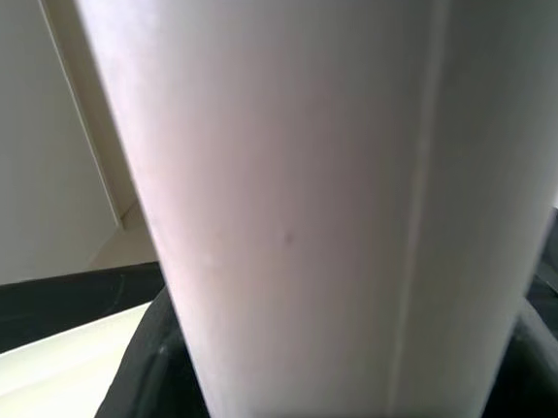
> Given 20 millimetres, is the spot at pixel (x=215, y=132) nearer the camera than that?
No
> How far back from the lens is the spot at pixel (x=303, y=232)? No need to be exact.
~46 millimetres
> Along the viewing direction, how far away is the spot at pixel (x=429, y=144)? No need to be exact.
~41 millimetres
> camera to the spot at pixel (x=279, y=184) distance pls
No need to be exact.
~43 millimetres
> Could you estimate how far the spot at pixel (x=272, y=343) is from the camera? No need to be exact.
~54 millimetres
